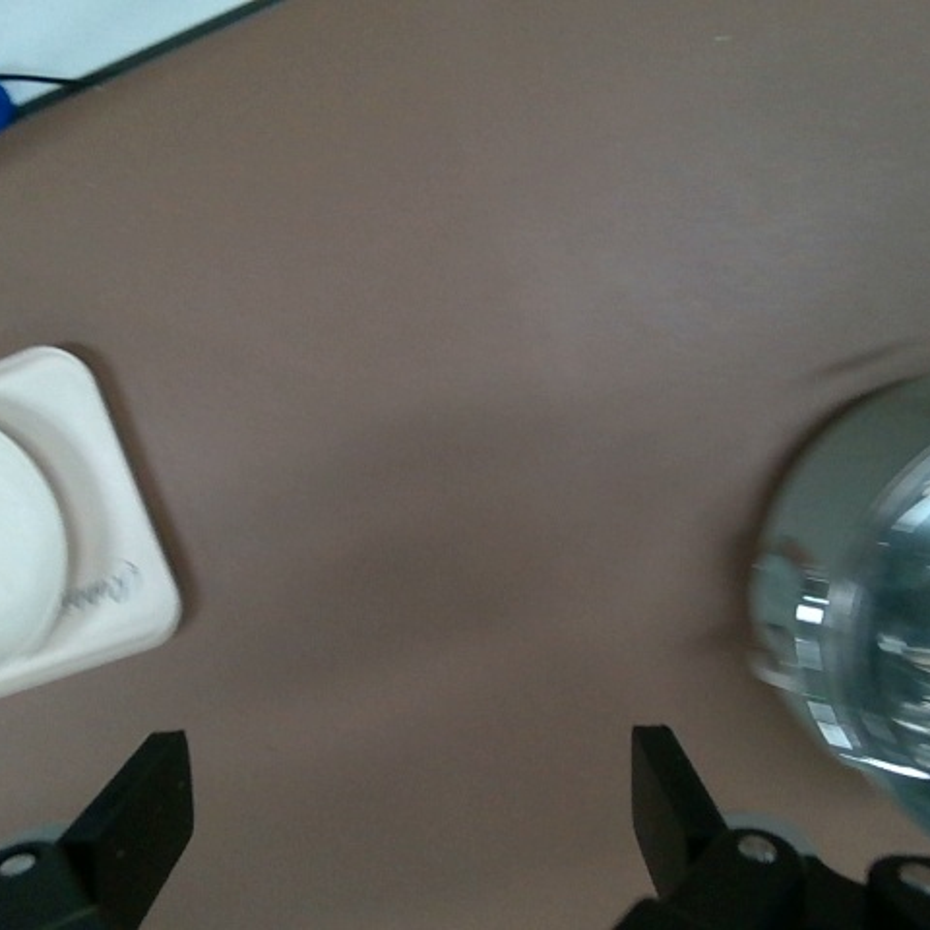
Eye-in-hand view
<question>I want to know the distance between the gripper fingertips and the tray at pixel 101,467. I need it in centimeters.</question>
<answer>about 43.5 centimeters</answer>
